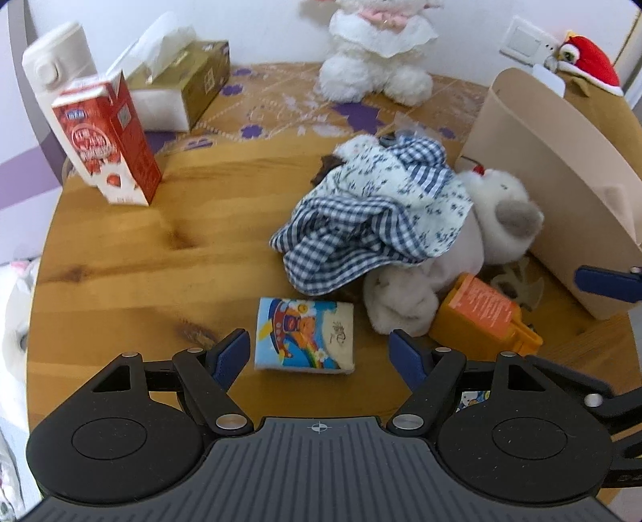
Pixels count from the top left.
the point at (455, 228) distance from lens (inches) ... 6.5
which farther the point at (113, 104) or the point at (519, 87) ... point at (519, 87)
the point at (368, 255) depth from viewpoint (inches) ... 7.2
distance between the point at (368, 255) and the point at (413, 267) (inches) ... 1.4
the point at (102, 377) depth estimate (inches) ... 2.8
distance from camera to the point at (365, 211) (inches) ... 6.8
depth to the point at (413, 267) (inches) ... 7.6
